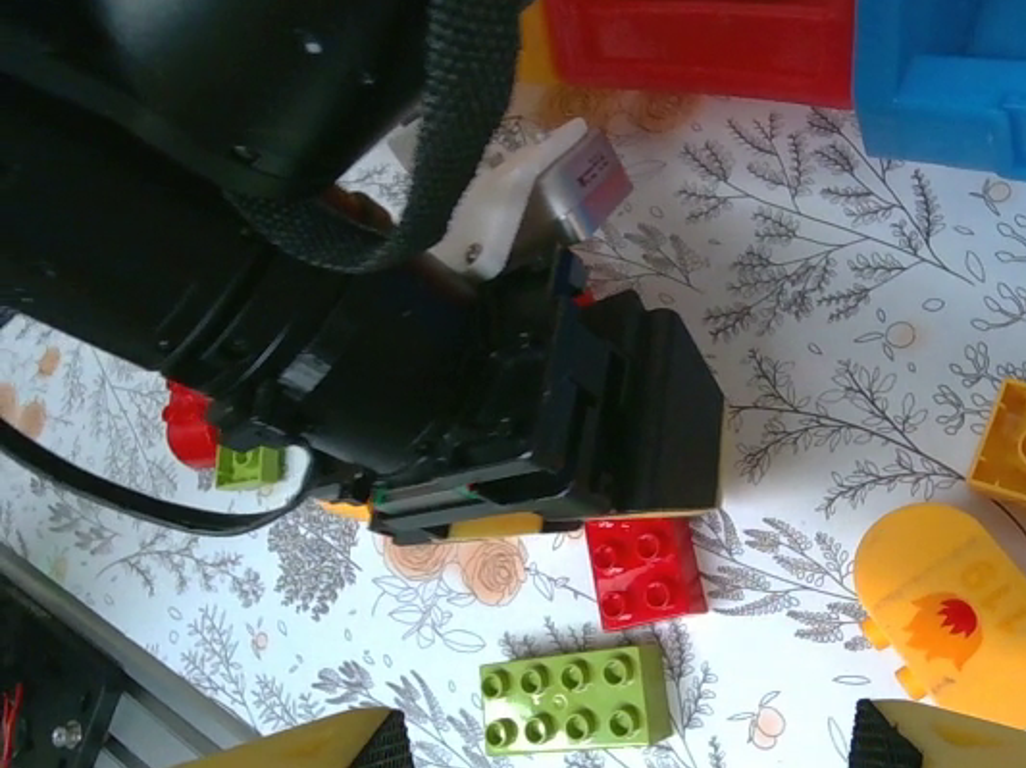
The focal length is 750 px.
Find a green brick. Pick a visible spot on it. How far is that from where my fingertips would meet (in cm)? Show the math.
Where the fingertips would meet: at (631, 738), depth ≈ 9.3 cm
Green brick: at (584, 701), depth ≈ 24.9 cm
Ahead = object depth - fingertip depth = 24.9 - 9.3 = 15.6 cm
Right of the fingertips ≈ -1.4 cm
Down from the fingertips ≈ 4.7 cm
Distance = √(ahead² + right² + down²) = √(15.6² + (-1.4)² + 4.7²) = 16.4 cm
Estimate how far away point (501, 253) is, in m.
0.208
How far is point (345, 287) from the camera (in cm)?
15.3
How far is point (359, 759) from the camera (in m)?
0.076
